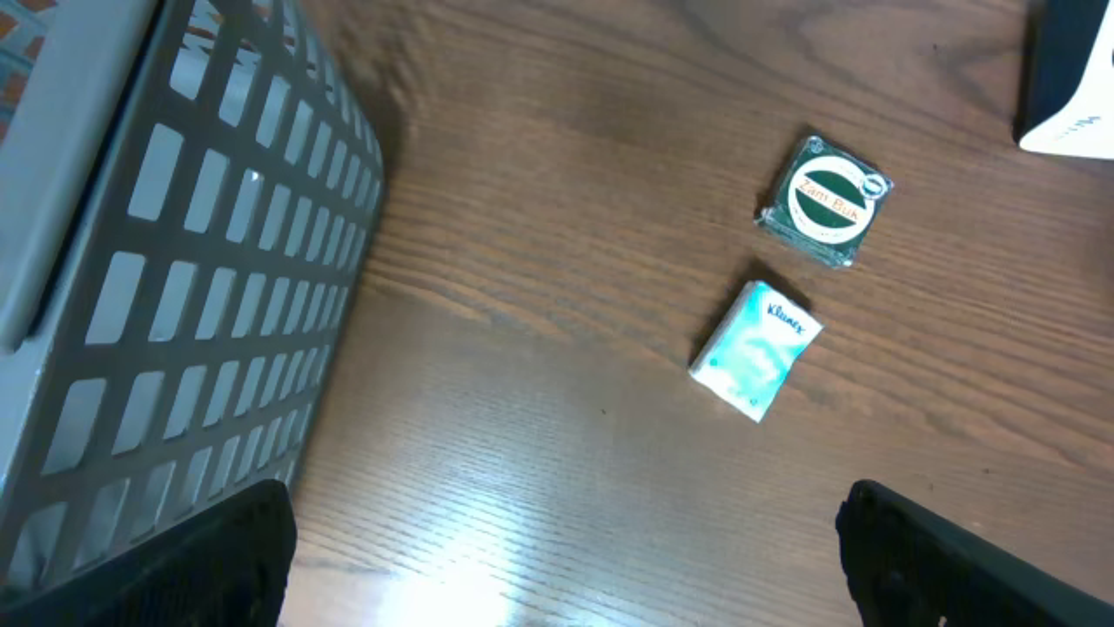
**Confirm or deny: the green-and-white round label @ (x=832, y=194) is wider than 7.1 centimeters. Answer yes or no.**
no

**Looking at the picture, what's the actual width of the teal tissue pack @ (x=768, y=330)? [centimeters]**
4.9 centimeters

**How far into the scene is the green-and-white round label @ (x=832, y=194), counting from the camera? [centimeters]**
35.7 centimeters

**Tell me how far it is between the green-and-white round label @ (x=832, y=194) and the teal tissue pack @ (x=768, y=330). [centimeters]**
9.8 centimeters

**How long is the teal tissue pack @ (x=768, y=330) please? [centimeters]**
7.2 centimeters

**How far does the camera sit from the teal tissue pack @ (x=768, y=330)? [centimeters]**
34.8 centimeters

